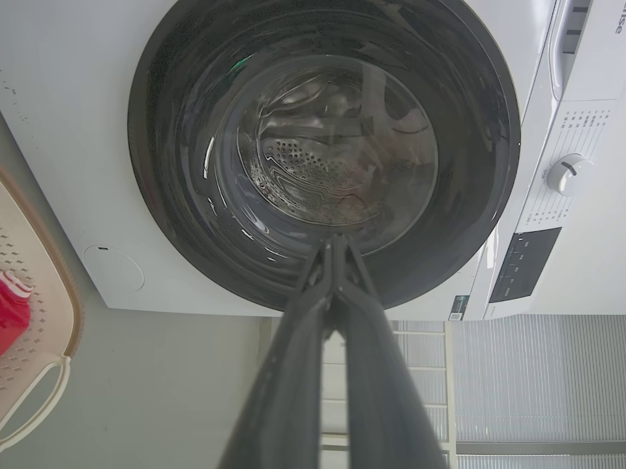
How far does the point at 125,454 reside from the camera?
78.6cm

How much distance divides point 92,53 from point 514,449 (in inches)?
93.38

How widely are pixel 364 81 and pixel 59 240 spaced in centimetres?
58.6

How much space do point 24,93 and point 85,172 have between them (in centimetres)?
12.2

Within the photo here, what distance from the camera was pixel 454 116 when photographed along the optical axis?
376mm

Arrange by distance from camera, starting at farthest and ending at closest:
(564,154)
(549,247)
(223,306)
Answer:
1. (223,306)
2. (549,247)
3. (564,154)

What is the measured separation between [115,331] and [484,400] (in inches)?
77.29

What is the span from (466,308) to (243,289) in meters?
0.405

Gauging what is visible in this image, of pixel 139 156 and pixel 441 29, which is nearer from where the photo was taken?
pixel 441 29

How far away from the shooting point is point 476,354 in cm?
189.4

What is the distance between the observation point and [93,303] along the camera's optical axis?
686mm

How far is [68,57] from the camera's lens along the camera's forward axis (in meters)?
0.401

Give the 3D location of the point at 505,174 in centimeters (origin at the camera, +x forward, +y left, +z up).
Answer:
(39.3, -24.8, 7.8)

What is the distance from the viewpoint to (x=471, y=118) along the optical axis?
0.367m

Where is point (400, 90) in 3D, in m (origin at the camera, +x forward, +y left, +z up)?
(0.399, -0.111, 0.186)

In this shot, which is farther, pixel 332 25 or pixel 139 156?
pixel 139 156

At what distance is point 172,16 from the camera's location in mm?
338

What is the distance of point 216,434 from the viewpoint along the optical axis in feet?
4.204

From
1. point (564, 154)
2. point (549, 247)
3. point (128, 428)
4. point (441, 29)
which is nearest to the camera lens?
point (441, 29)

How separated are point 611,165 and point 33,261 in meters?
0.839

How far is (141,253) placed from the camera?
580 mm

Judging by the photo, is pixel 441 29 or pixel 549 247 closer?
pixel 441 29

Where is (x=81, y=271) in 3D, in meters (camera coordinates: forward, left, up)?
(0.641, 0.443, -0.072)
